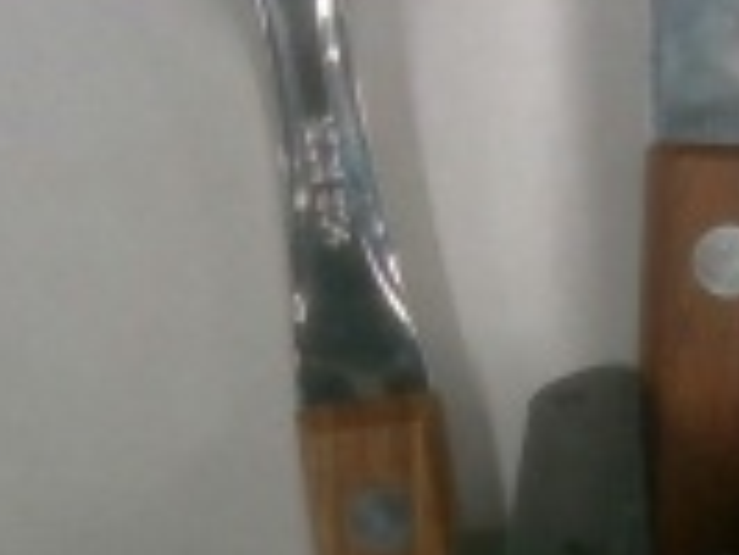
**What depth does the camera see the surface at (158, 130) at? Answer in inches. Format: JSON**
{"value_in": 4.8}

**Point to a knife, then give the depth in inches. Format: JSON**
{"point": [719, 274], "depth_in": 3.4}

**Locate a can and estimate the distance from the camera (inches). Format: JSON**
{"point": null, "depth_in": null}

